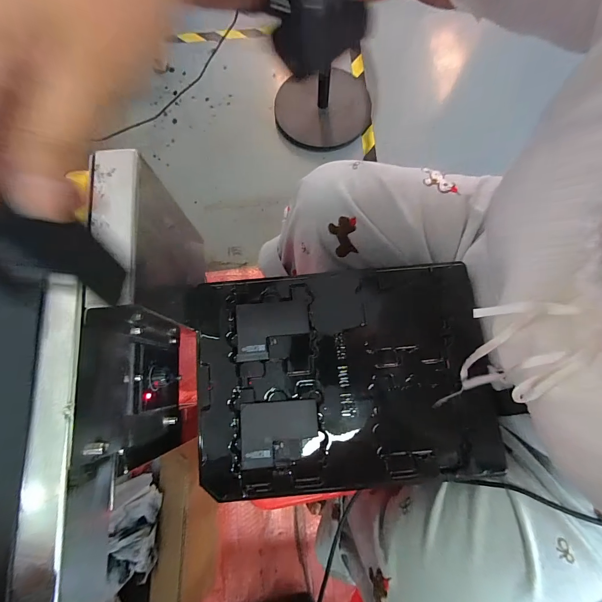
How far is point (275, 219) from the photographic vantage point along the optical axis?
1.094 meters

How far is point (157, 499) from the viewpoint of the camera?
22.10 inches

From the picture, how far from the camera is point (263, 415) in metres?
0.323

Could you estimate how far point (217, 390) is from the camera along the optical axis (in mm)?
327

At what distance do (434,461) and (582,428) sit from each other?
0.627 ft

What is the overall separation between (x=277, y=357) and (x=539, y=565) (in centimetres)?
31.3

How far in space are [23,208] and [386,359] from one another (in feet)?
0.999

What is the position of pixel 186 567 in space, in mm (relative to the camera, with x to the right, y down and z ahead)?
(-261, 608, 735)

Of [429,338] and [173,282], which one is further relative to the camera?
[173,282]

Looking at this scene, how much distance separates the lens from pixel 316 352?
0.338 m

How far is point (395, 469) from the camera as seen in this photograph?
1.014ft

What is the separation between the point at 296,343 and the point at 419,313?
135 mm

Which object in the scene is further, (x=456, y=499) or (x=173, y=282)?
(x=173, y=282)

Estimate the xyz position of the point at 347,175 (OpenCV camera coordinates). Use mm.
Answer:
(65, -173, 446)

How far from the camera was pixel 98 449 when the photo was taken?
21.8 cm

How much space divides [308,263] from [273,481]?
320mm

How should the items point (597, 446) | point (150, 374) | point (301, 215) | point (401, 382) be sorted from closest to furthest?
point (597, 446) → point (150, 374) → point (401, 382) → point (301, 215)

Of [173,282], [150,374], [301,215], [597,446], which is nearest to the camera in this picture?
[597,446]

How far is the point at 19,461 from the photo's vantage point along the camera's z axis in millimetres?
261

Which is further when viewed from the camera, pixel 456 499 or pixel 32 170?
pixel 456 499

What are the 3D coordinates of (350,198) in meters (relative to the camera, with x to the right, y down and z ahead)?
(0.067, -0.138, 0.438)

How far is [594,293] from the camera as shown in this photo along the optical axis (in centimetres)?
16.1

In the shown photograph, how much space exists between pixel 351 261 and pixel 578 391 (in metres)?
0.353
